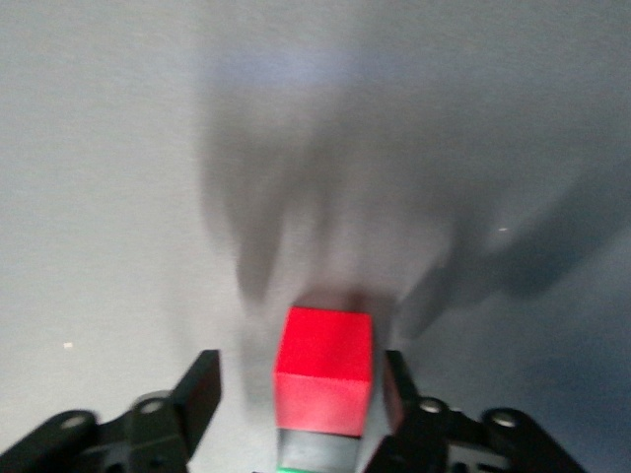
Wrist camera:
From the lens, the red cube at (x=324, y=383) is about 135 millimeters away.
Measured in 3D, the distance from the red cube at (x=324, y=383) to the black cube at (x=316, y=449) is 40 millimeters.
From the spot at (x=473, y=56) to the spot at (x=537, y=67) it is 19 millimeters.
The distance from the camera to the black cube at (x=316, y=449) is 154 millimeters.
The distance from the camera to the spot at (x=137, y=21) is 117 millimeters.
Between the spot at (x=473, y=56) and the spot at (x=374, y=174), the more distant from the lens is the spot at (x=374, y=174).
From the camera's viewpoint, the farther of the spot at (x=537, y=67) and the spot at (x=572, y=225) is the spot at (x=572, y=225).
